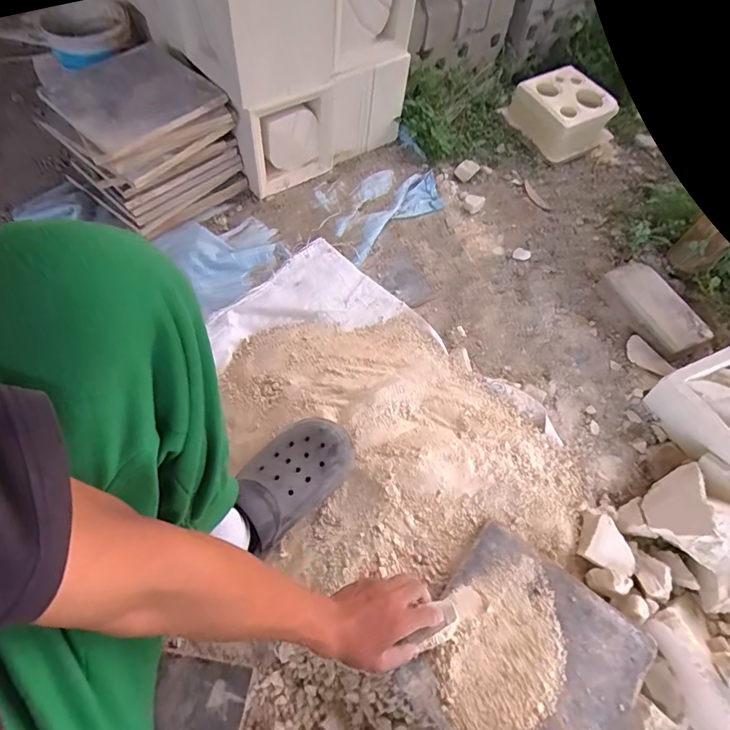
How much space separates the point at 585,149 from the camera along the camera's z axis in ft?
3.901

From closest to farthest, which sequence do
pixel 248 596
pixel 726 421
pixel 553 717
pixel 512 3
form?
1. pixel 248 596
2. pixel 553 717
3. pixel 726 421
4. pixel 512 3

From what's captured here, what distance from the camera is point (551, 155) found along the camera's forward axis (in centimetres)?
116.8

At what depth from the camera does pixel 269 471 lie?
0.591 m

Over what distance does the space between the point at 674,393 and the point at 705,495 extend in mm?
170

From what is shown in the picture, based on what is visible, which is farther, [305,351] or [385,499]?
[305,351]

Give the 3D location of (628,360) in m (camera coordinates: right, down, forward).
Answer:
(0.507, -0.008, 0.846)

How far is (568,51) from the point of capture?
4.246 feet

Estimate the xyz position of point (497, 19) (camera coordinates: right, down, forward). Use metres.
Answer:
(0.341, -0.891, 1.135)

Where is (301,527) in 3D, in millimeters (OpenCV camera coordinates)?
(-90, 233, 630)

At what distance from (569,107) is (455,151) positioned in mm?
305

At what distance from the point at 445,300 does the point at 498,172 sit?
0.466 meters

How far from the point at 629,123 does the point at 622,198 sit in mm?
361

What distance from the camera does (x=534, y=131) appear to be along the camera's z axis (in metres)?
1.189

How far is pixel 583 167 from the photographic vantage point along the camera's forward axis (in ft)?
3.865

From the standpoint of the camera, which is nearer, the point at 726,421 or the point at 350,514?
the point at 350,514

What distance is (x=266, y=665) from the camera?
57.3cm

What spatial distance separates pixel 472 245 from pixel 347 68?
1.485 ft

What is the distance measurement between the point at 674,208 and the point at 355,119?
75.3 centimetres

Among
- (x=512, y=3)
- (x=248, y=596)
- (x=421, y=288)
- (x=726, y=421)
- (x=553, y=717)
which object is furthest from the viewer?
(x=512, y=3)

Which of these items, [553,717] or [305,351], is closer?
[553,717]

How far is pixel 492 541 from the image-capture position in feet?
1.981

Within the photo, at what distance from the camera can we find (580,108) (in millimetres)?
1134
